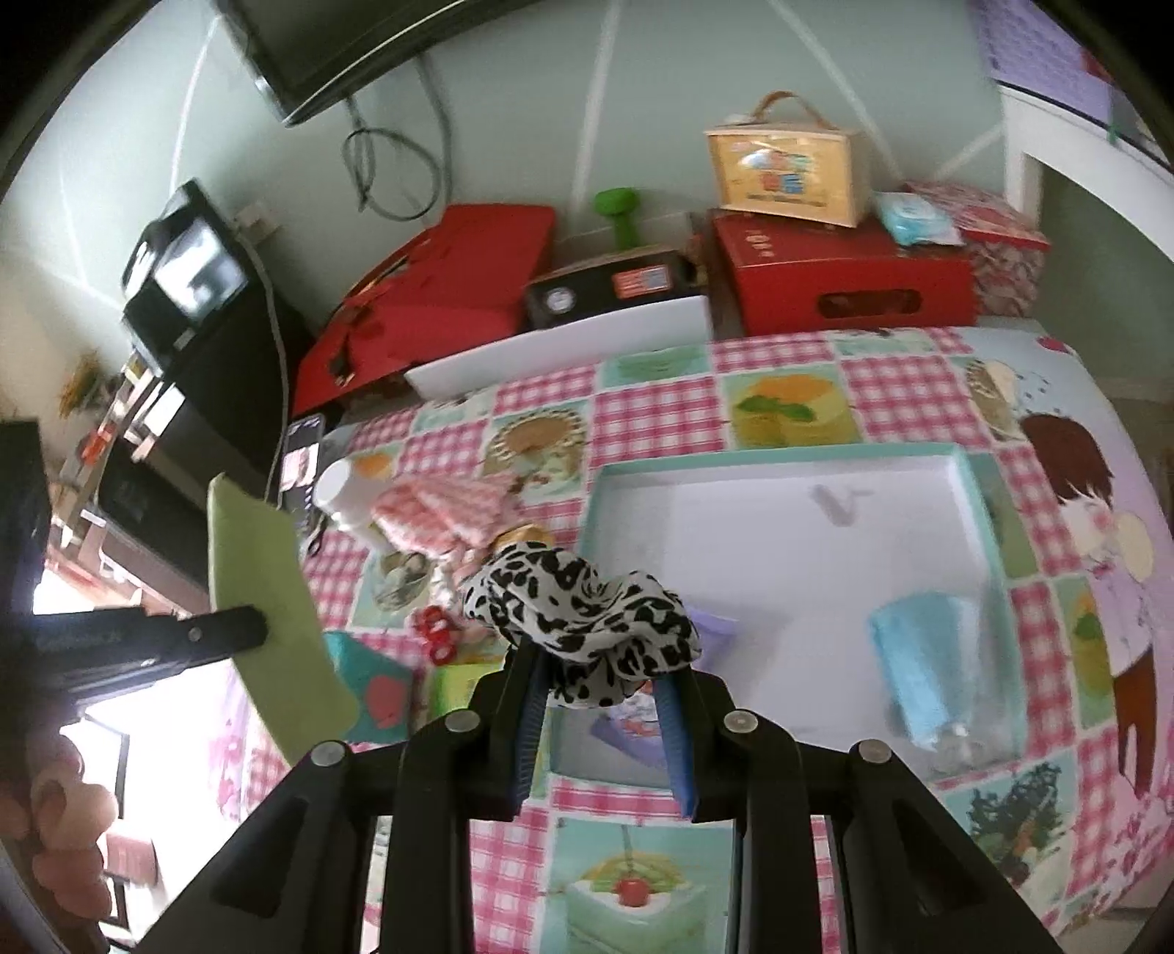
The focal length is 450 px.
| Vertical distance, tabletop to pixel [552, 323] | 3.8 cm. |
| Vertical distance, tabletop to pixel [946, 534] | 0.0 cm. |
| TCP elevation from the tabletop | 16.5 cm. |
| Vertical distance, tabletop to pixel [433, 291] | 11.2 cm. |
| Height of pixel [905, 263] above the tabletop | 3.0 cm. |
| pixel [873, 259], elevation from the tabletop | 3.6 cm. |
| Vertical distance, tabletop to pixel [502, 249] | 10.1 cm. |
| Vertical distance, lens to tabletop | 28.7 cm. |
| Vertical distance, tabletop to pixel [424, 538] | 3.4 cm. |
